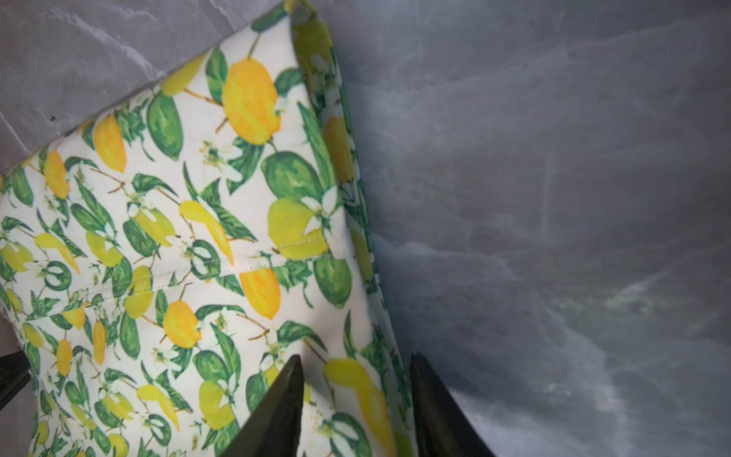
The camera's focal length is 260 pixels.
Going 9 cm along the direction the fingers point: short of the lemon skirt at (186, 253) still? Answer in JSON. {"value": false}
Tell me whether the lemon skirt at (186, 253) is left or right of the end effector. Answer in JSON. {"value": "left"}
